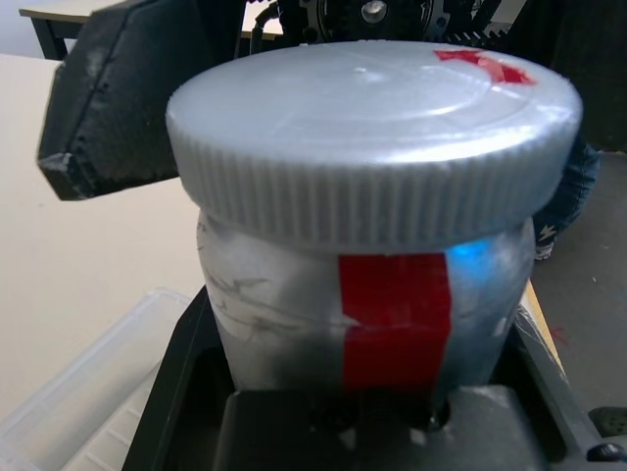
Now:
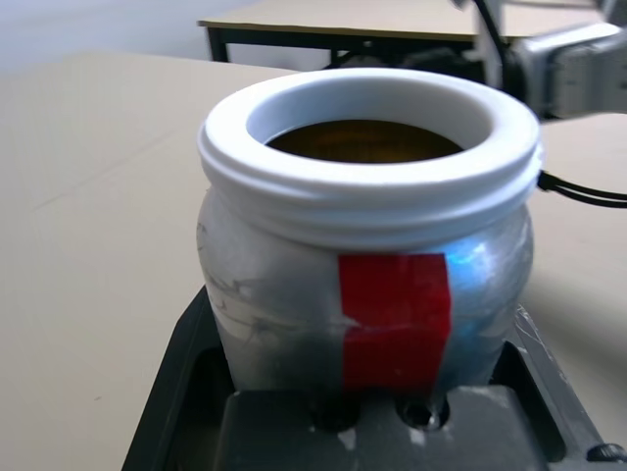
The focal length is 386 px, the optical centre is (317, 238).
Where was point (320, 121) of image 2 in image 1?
out of view
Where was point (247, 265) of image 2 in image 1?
moved
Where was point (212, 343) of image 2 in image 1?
on the gripper
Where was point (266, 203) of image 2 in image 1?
moved
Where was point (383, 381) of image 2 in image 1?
on the gripper
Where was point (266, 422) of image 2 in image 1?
on the gripper
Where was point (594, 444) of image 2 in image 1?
on the gripper
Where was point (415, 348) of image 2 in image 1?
on the gripper
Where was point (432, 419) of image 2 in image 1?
on the gripper
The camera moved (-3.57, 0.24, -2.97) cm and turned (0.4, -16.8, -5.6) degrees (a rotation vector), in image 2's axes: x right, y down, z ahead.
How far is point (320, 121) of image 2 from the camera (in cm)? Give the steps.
Same point in image 1: out of view, so can't triangulate
Depth by eye ≈ 8.9 cm
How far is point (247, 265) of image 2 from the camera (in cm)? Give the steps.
Same point in image 1: it moved, so can't triangulate
Depth by eye ≈ 6.3 cm
